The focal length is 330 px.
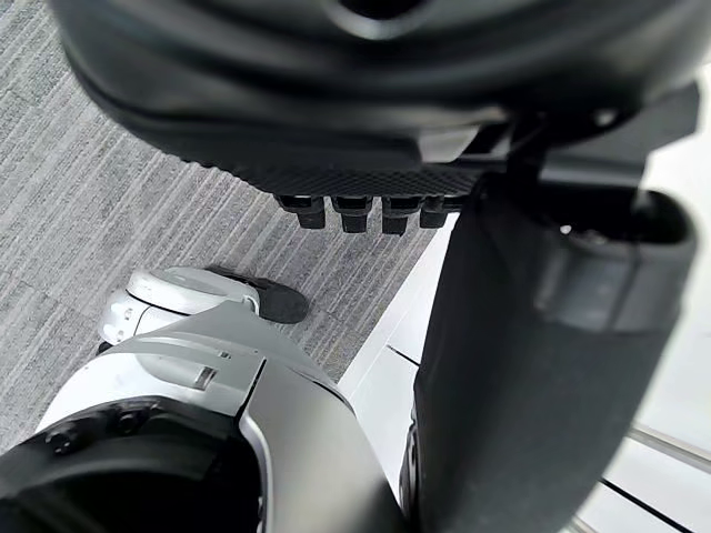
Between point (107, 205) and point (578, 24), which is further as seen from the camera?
point (107, 205)

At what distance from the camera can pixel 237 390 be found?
0.10 meters

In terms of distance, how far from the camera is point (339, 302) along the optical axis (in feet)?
2.15

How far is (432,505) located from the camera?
0.259ft

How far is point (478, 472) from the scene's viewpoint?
0.206 feet

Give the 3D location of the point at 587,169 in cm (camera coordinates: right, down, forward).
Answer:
(3.3, -1.7, 5.1)

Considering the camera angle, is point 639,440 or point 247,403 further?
point 639,440

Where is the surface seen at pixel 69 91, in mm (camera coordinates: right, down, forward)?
(-477, -303, 518)

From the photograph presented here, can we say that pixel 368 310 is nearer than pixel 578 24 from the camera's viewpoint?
No

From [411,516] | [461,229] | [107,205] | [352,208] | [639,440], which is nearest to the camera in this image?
[461,229]

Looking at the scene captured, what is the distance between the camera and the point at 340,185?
82 millimetres

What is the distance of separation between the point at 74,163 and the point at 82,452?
652 millimetres

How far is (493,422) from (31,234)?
28.58 inches

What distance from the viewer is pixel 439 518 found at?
7.8 centimetres

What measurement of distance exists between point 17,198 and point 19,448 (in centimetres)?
65.7

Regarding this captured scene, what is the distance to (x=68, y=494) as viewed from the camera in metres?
0.07

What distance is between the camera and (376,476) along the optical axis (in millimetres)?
103

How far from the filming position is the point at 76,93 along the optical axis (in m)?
0.52

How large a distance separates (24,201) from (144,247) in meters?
0.18

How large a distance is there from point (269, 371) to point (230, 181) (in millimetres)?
559

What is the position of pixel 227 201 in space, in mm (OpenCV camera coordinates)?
(-254, -144, 590)

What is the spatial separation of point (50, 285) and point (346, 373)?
20.24 inches

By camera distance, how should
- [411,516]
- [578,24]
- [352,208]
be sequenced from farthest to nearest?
1. [352,208]
2. [411,516]
3. [578,24]
